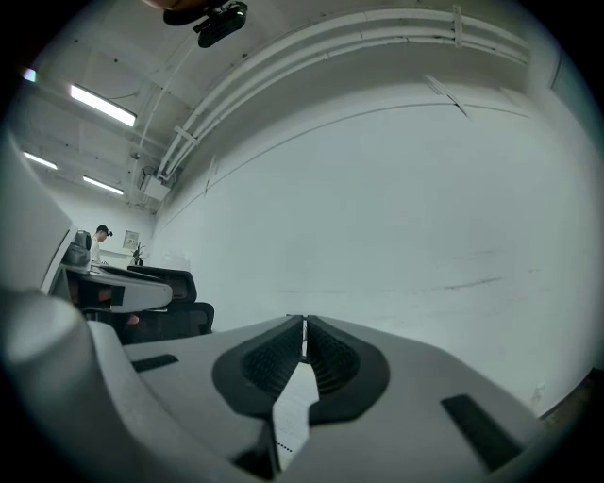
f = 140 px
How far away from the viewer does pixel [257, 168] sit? about 1.106 m
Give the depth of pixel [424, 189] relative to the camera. about 0.501 m
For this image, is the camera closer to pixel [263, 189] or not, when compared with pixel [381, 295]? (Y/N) N
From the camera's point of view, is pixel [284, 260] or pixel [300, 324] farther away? pixel [284, 260]
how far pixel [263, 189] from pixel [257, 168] about 0.292 m
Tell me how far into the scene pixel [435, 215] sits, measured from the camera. about 0.461 m
